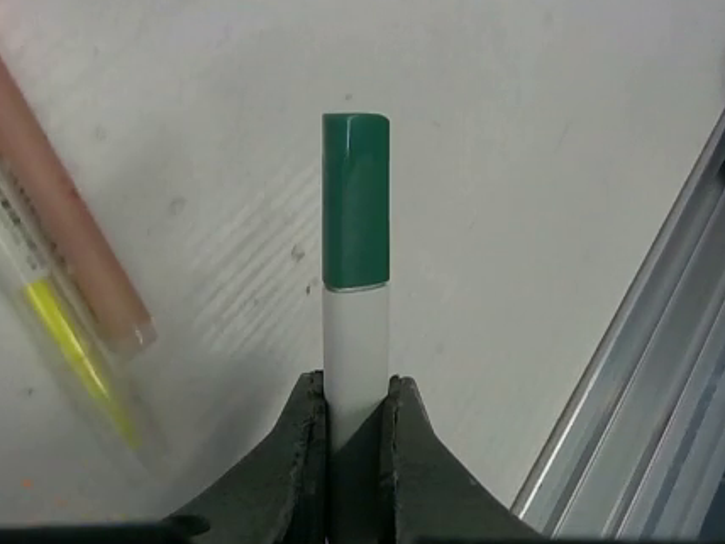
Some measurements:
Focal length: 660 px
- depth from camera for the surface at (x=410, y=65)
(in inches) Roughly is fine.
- The camera is separated from the surface at (x=410, y=65) by 8 in.
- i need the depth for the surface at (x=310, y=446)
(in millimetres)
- The distance from the camera to the surface at (x=310, y=446) is 103 mm.
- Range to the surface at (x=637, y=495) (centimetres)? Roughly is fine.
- Measured from the camera, the surface at (x=637, y=495) is 25 cm away.
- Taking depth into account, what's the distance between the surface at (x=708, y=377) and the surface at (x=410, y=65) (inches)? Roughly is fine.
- As the crow flies, the surface at (x=708, y=377) to the surface at (x=410, y=65) is 7 in.
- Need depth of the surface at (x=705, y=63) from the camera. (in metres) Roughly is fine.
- The surface at (x=705, y=63) has a depth from the camera of 0.29 m.
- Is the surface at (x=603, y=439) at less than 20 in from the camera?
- Yes
